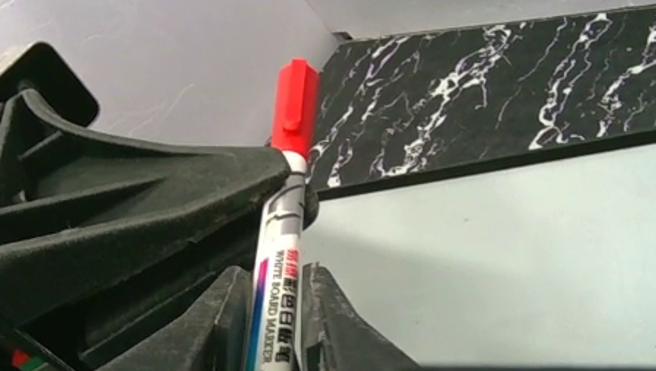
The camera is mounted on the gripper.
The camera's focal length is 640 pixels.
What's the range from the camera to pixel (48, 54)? 25.6 centimetres.
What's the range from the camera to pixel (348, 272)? 31.1 centimetres.
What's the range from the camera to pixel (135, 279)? 16.3 centimetres.
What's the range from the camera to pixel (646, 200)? 22.8 centimetres.
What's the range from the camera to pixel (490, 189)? 26.1 centimetres.
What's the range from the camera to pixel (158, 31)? 77.7 centimetres.
